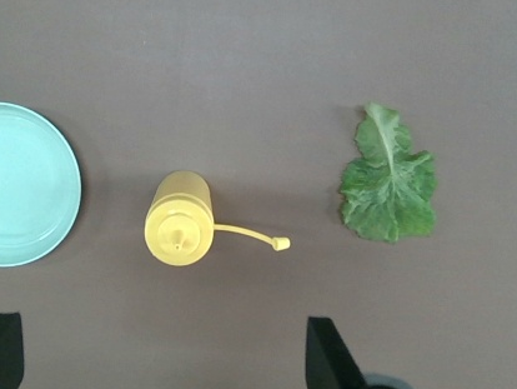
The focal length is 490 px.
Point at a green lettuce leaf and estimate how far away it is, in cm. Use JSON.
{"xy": [388, 186], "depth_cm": 57.2}
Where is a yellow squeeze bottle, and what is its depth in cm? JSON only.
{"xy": [180, 224], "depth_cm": 42.5}
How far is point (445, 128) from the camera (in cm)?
57.8
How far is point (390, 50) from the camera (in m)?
0.569
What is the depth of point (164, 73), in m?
0.578
